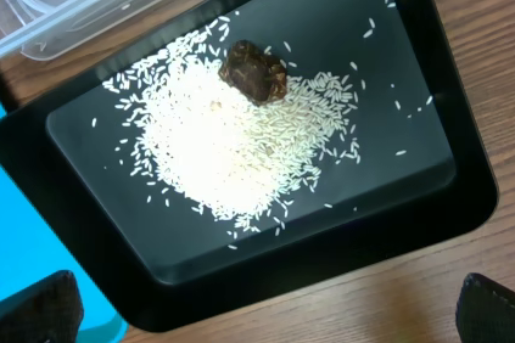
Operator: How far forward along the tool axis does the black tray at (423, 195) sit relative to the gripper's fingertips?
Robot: 165 mm.
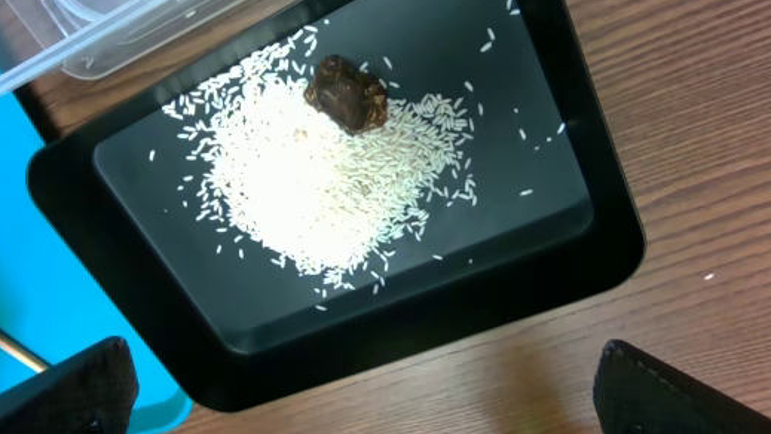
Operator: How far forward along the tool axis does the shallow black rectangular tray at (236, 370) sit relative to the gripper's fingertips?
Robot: 168 mm.
